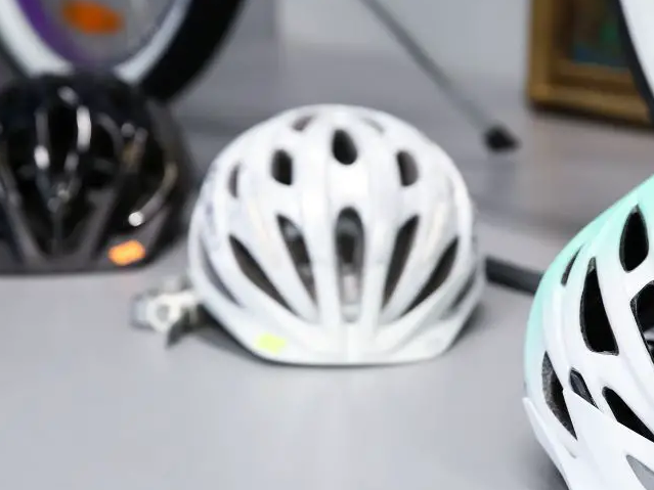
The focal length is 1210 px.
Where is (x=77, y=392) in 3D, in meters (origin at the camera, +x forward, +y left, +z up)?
(0.88, 0.18, -0.11)

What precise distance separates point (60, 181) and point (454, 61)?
1119mm

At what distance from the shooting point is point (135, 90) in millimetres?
1220

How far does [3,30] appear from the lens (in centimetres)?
179

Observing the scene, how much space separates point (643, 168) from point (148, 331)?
0.69m

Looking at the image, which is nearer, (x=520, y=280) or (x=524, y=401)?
(x=524, y=401)

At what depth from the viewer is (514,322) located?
1000 mm

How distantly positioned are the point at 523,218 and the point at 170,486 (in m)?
0.59

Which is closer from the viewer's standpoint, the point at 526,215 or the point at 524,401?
the point at 524,401

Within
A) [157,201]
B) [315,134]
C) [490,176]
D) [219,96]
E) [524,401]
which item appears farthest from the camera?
[219,96]

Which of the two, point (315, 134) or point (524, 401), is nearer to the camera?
point (524, 401)

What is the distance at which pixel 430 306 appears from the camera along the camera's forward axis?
0.91 metres

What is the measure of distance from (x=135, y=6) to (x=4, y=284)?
1.07 meters

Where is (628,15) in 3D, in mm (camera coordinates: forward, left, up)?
(1030, -258, 196)

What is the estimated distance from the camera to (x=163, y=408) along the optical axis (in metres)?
0.85

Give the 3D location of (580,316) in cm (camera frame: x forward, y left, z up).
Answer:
(67, -14, -4)

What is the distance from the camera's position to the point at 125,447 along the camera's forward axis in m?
0.79

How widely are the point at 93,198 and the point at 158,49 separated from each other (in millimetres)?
573

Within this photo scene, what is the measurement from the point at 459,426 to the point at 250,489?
0.16 metres

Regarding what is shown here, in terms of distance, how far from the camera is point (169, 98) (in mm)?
1670

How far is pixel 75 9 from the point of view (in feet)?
6.61

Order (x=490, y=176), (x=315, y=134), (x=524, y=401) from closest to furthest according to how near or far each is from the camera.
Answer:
1. (x=524, y=401)
2. (x=315, y=134)
3. (x=490, y=176)

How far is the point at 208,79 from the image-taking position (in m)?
2.07
